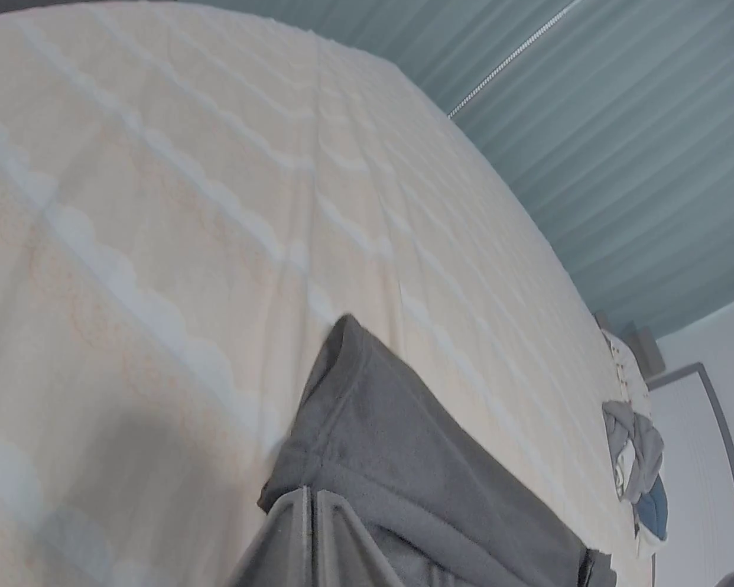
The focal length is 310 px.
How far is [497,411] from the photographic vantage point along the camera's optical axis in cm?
24.9

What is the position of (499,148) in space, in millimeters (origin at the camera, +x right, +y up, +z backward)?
(594, 647, -1296)

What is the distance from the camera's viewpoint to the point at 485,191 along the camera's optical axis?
68.9 centimetres

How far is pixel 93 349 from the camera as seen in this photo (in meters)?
0.08

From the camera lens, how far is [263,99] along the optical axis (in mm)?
258

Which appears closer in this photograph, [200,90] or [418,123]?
[200,90]

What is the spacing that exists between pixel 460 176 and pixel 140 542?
0.66m

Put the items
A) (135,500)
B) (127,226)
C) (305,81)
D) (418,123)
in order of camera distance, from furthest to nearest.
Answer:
(418,123) > (305,81) > (127,226) > (135,500)

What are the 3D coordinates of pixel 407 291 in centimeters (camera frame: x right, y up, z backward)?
(3.1, 0.2, -23.5)

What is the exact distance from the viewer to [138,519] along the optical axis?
0.204 ft

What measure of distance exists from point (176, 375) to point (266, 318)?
0.05 m

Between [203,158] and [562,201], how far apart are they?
1.56 m

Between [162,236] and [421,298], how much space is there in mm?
184

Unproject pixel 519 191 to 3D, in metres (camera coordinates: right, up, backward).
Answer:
(0.701, 0.475, -1.356)

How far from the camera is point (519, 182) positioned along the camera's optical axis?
1.34 m

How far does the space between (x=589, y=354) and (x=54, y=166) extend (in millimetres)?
1039

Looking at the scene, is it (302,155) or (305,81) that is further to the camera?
(305,81)

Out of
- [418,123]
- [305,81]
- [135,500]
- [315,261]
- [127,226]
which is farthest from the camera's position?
[418,123]

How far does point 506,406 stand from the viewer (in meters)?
0.26

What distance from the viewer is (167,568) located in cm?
5.9

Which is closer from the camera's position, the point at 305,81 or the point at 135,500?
the point at 135,500

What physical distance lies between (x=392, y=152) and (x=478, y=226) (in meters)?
0.18

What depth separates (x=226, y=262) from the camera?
0.14 meters
